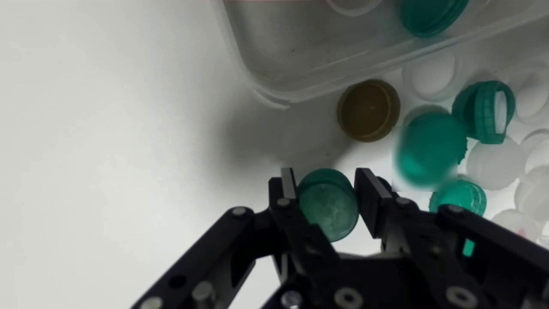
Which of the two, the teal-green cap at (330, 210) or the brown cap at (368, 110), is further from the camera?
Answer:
brown cap
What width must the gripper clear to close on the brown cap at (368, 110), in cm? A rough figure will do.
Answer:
4
